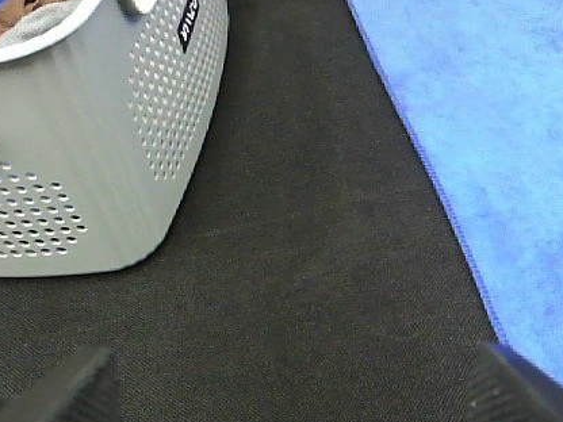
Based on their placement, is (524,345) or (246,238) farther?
(246,238)

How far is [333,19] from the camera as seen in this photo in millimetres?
629

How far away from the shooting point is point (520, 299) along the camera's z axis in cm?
41.3

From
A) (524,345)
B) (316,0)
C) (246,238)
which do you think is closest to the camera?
(524,345)

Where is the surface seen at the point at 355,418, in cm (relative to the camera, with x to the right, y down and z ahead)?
(4.2, 11.7, 37.5)

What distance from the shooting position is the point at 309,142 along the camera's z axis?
526mm

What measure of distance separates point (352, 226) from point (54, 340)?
0.211m

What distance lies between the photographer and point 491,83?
1.780 ft

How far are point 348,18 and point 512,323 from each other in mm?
345

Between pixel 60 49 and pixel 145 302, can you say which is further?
pixel 145 302

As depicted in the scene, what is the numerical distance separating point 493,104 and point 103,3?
313 millimetres

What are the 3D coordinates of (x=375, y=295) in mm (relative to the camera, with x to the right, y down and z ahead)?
(60, 54, 427)

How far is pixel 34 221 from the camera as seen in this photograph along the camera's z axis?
419mm

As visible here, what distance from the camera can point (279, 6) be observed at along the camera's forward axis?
0.655 metres

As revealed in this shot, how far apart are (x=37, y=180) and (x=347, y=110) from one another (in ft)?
0.846

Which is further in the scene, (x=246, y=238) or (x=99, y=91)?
(x=246, y=238)

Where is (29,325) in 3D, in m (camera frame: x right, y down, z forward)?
(-0.166, 0.075, 0.445)

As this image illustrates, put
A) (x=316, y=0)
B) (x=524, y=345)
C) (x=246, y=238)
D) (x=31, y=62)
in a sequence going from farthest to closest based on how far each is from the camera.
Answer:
(x=316, y=0)
(x=246, y=238)
(x=524, y=345)
(x=31, y=62)

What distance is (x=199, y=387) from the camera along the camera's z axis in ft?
1.309

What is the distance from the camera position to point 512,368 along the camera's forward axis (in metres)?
0.105

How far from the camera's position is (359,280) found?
0.436 meters

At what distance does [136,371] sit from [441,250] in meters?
0.211

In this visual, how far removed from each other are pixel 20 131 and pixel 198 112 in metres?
0.174
